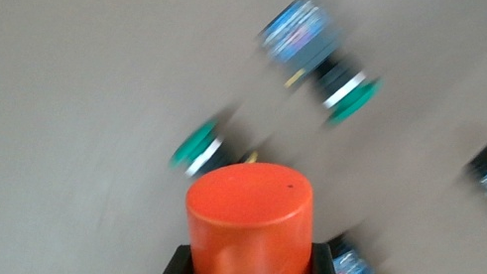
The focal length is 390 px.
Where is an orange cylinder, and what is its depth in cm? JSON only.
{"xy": [249, 209], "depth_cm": 12.7}
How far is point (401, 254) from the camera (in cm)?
30.1
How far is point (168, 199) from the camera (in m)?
0.303
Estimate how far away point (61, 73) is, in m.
0.282
